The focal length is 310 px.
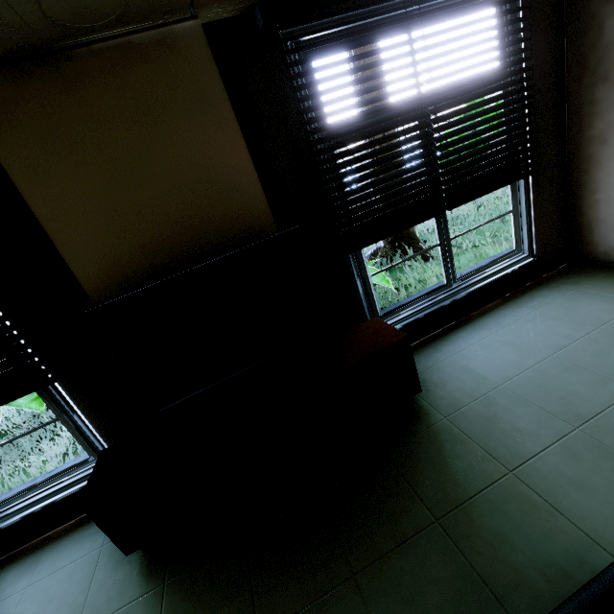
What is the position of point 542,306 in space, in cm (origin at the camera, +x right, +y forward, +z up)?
(223, 290, 0)

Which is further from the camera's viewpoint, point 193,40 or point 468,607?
point 193,40

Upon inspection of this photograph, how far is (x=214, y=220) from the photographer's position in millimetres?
2084

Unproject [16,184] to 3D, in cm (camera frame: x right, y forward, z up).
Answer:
(-162, 172, 68)

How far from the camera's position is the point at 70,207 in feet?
5.98

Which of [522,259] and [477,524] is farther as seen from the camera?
[522,259]

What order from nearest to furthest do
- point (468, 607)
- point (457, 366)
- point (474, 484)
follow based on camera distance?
point (468, 607)
point (474, 484)
point (457, 366)

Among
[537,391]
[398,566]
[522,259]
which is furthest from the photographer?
[522,259]

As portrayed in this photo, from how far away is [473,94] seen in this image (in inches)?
98.9

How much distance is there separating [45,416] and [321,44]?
257 inches

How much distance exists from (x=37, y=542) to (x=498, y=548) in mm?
3194

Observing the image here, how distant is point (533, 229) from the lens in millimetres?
3100

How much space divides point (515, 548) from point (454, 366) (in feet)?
4.45

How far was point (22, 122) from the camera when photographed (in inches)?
65.2

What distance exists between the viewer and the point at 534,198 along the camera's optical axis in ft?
9.93

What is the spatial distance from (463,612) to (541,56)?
392cm

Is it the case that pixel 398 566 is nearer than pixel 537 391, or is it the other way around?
pixel 398 566

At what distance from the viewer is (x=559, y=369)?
7.20 feet

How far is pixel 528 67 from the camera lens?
2570mm

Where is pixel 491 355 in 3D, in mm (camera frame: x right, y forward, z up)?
(1532, 2547, -402)

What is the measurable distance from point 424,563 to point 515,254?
2952mm

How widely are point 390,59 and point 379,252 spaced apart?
4.07 meters

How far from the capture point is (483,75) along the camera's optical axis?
245 cm
